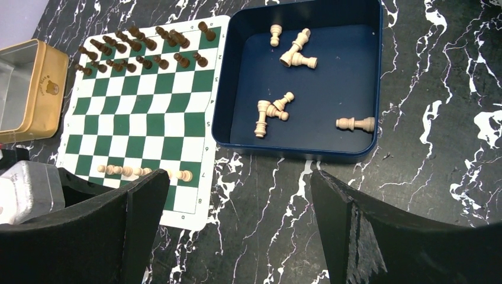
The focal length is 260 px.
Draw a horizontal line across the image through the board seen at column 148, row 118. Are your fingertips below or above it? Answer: Below
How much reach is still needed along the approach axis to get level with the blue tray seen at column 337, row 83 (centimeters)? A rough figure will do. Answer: Approximately 19 cm
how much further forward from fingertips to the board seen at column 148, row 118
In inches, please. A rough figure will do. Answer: Approximately 9 in
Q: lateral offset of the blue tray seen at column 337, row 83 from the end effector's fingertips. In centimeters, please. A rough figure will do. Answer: 12 cm right
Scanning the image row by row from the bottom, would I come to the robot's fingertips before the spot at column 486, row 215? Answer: No
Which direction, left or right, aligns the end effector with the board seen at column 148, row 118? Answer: Left
